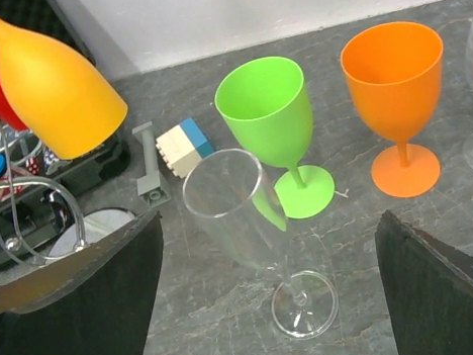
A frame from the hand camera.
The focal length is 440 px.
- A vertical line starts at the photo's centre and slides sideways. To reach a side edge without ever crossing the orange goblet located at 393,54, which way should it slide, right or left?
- left
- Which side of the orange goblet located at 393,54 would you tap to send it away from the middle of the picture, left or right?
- left
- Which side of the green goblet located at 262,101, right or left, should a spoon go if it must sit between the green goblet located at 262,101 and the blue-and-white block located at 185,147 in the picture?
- left
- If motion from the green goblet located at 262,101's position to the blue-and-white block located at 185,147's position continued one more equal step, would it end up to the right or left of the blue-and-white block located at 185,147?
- left
